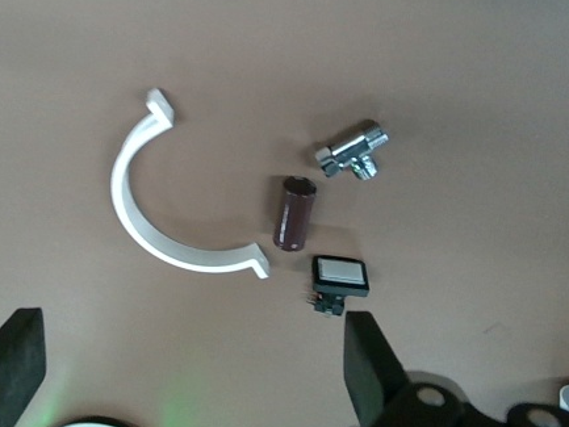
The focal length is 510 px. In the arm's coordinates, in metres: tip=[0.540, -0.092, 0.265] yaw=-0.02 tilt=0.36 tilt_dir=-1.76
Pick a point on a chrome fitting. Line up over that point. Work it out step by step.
Chrome fitting: at (354, 150)
Going straight down, the gripper lands at: (233, 80)
Error right in the picture ≈ 0.097 m
Error up in the picture ≈ -0.054 m
Picture right, in the arm's axes = (cos(yaw), sin(yaw)) = (cos(-0.02), sin(-0.02)) = (1.000, -0.020)
Picture up, in the arm's axes = (-sin(yaw), cos(yaw)) = (0.020, 1.000)
Move = error right × picture right + error up × picture up = 0.097 × (1.000, -0.020) + (-0.054) × (0.020, 1.000) = (0.096, -0.056) m
New position = tip + move = (0.540, -0.092) + (0.096, -0.056) = (0.636, -0.148) m
Distance to move = √(0.096² + (-0.056)²) = 0.111 m
Lined up before moving (within 0.02 m)? 0.111 ≥ 0.02, so no
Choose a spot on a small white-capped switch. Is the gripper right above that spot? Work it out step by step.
Small white-capped switch: at (339, 279)
Going straight down, the gripper lands at: (233, 80)
Error right in the picture ≈ 0.096 m
Error up in the picture ≈ -0.181 m
Picture right, in the arm's axes = (cos(yaw), sin(yaw)) = (cos(-0.02), sin(-0.02)) = (1.000, -0.020)
Picture up, in the arm's axes = (-sin(yaw), cos(yaw)) = (0.020, 1.000)
Move = error right × picture right + error up × picture up = 0.096 × (1.000, -0.020) + (-0.181) × (0.020, 1.000) = (0.092, -0.183) m
New position = tip + move = (0.540, -0.092) + (0.092, -0.183) = (0.632, -0.275) m
Distance to move = √(0.092² + (-0.183)²) = 0.205 m
Lined up (within 0.02 m)? 0.205 ≥ 0.02, so no
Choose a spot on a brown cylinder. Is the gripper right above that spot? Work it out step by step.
Brown cylinder: at (297, 212)
Going straight down, the gripper lands at: (233, 80)
Error right in the picture ≈ 0.054 m
Error up in the picture ≈ -0.111 m
Picture right, in the arm's axes = (cos(yaw), sin(yaw)) = (cos(-0.02), sin(-0.02)) = (1.000, -0.020)
Picture up, in the arm's axes = (-sin(yaw), cos(yaw)) = (0.020, 1.000)
Move = error right × picture right + error up × picture up = 0.054 × (1.000, -0.020) + (-0.111) × (0.020, 1.000) = (0.052, -0.112) m
New position = tip + move = (0.540, -0.092) + (0.052, -0.112) = (0.592, -0.204) m
Distance to move = √(0.052² + (-0.112)²) = 0.123 m
Lined up (within 0.02 m)? 0.123 ≥ 0.02, so no
